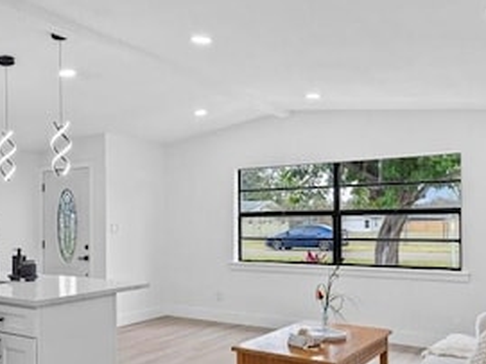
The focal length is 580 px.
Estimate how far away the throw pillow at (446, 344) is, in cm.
369.7
